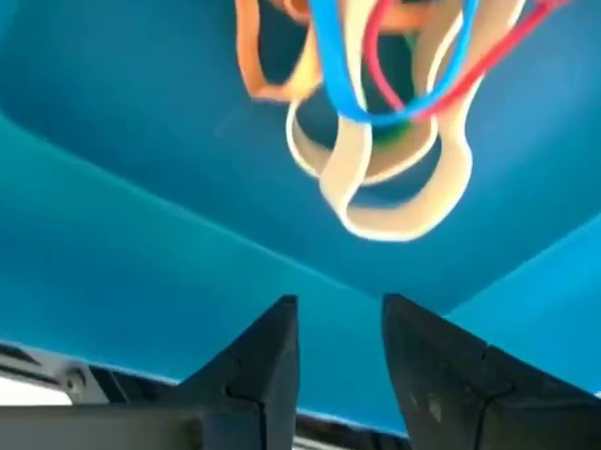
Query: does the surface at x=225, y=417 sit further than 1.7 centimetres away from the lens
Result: Yes
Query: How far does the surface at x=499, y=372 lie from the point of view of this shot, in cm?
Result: It's about 6.5 centimetres away.
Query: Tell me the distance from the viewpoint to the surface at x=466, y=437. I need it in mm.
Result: Roughly 63 millimetres from the viewpoint.
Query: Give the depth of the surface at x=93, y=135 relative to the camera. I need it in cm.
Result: Roughly 13.8 centimetres from the viewpoint.
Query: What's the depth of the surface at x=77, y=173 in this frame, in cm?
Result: Around 14.4 centimetres.
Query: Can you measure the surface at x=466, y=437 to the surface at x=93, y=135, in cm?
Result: I'd say 13.4 centimetres.
